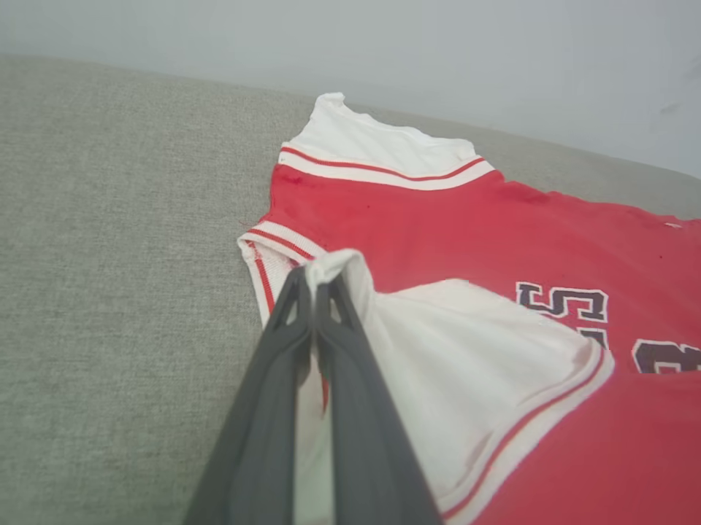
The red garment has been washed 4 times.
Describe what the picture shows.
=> A dark gripper pinches white fabric of a red and white jersey-like garment with dark lettering, lying on a grey textured surface in front of a pale wall.
Guess how far pixel (567, 52) is from the lens. [cm] Tell me briefly.
=> Maybe 52.3cm.
delta depth the pale wall at pixel (518, 44) vs pixel (629, 429), in cm? Tell me briefly.
=> Estimated 31.9cm.
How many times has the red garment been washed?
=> 4 times
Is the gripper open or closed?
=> Closed at the tips, pinching fabric
Not the pixel distance, the real one: how far is pixel (473, 491) from the pale wall at pixel (518, 44), in cm? Tell me briefly.
=> I'd say 56.9cm.
Is pixel (473, 491) less than 9cm away from where the picture was taken? Write 1 for yes and 0 for no.
=> 0
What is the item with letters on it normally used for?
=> It is a piece of clothing, normally worn on the body.
